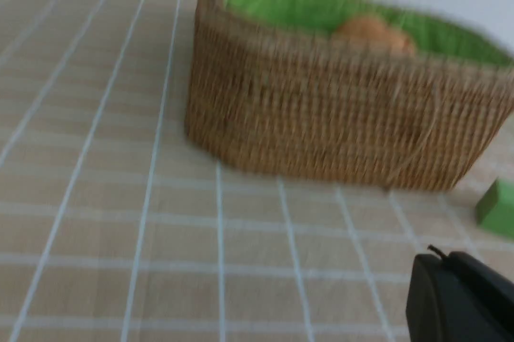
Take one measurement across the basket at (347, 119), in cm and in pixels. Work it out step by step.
Actual span: about 24.0 cm
Edge pixels: (190, 76), (490, 141)
Apparent span = sqrt((490 - 190)^2 + (141 - 76)^2) = 307 px
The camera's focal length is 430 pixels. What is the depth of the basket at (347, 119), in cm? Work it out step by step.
Depth = focal length * actual span / apparent span = 430 * 24.0 / 307 = 33.6 cm
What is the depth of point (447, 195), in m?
0.357
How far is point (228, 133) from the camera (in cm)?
31.8
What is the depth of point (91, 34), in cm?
41.0
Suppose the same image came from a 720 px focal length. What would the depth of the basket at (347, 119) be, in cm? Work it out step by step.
Depth = focal length * actual span / apparent span = 720 * 24.0 / 307 = 56.3 cm
